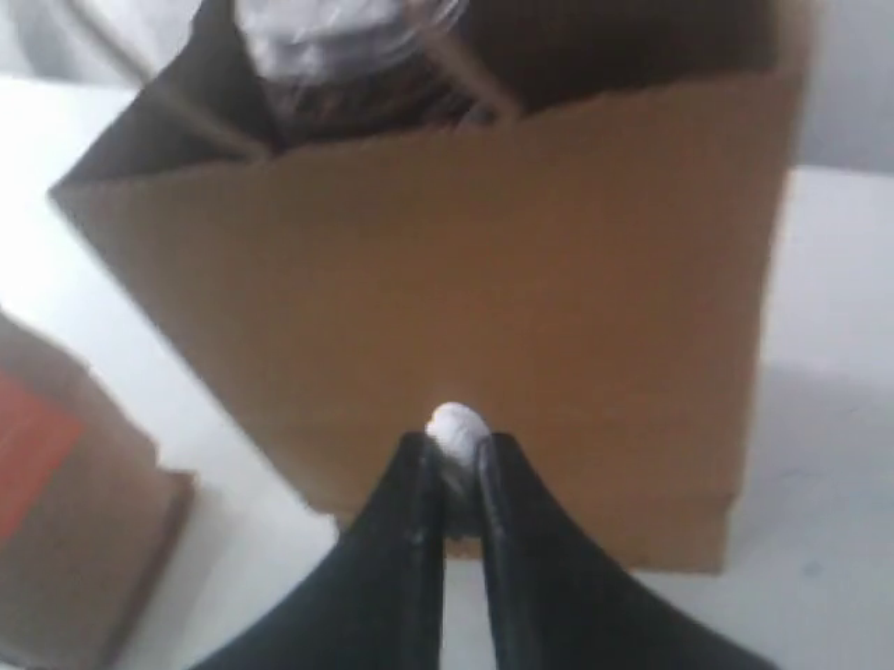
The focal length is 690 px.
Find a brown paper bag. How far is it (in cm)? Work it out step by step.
Pixel: (461, 279)
Endpoints: (56, 184), (763, 290)
Apparent span = sqrt((763 - 56)**2 + (290 - 184)**2) = 715 px
True span ~ 21.5 cm
Depth = focal length * true span / apparent span = 690 * 21.5 / 715 = 20.7 cm
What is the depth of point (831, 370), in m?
0.418
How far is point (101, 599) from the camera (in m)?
0.382
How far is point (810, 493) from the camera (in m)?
0.372
